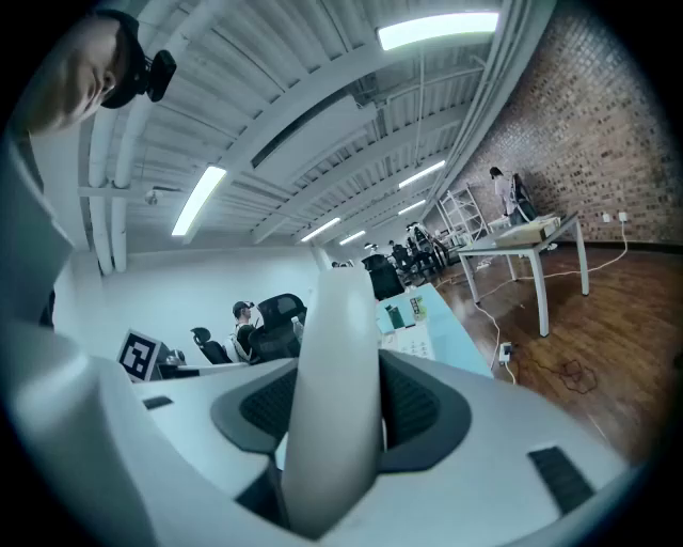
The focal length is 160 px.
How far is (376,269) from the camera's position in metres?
1.659

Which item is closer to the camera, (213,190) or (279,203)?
(213,190)

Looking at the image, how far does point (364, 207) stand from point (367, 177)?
1.282 metres

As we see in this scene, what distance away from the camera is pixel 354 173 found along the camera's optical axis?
2.680 m

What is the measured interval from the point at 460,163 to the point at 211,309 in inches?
243.92

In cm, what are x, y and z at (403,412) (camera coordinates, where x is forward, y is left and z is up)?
(6.0, -3.0, -6.7)

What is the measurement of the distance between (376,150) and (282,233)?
3237mm

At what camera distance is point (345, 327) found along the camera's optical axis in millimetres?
93

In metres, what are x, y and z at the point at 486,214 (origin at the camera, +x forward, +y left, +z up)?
(3.319, -3.841, 1.563)

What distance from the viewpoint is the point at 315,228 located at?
4451mm

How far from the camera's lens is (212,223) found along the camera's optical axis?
101.90 inches

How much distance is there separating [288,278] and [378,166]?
3.504 m

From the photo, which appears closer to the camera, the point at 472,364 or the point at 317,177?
the point at 472,364

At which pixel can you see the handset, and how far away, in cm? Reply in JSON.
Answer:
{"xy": [332, 395], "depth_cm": 7.0}

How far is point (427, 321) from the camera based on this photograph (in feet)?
1.989

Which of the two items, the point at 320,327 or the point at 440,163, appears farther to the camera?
the point at 440,163

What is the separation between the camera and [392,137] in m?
2.289

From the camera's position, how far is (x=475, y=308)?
1.719 meters
